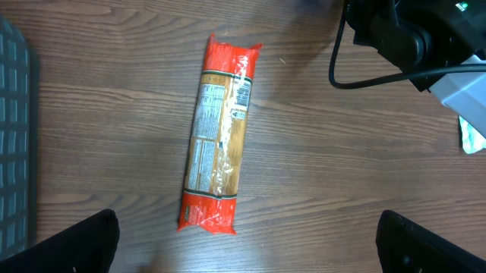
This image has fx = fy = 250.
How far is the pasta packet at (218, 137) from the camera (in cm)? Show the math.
True size ≈ 27.7 cm
Edge pixels: (206, 230), (232, 45)
Size in the image = √((232 - 206)² + (230 - 45)²) = 187 px
Depth = focal length · true size / size in the image = 250 · 27.7 / 187 = 37.0 cm
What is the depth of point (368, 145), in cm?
44.9
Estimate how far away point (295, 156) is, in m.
0.424
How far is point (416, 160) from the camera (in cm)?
46.8
